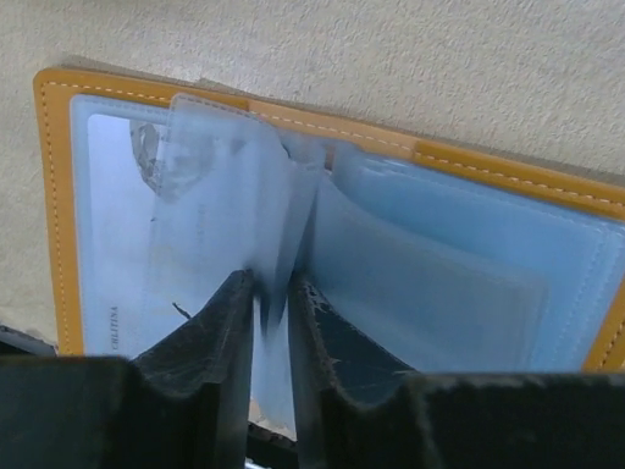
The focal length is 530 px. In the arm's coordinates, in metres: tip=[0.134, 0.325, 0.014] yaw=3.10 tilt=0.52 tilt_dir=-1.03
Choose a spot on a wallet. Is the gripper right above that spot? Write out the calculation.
Wallet: at (493, 260)
Where the gripper would land: (271, 289)
Gap right in the image ≈ 0.056 m
Gap up in the image ≈ 0.018 m
Image right, in the arm's axes = (cos(yaw), sin(yaw)) = (cos(3.10), sin(3.10)) = (-0.999, 0.042)
Image up, in the arm's axes = (-sin(yaw), cos(yaw)) = (-0.042, -0.999)
Move = gap right × image right + gap up × image up = 0.056 × (-0.999, 0.042) + 0.018 × (-0.042, -0.999) = (-0.057, -0.016) m
New position = tip + move = (0.134, 0.325) + (-0.057, -0.016) = (0.077, 0.309) m
Length of the move = √((-0.057)² + (-0.016)²) = 0.059 m
Lined up (within 0.02 m)? 0.059 ≥ 0.02, so no
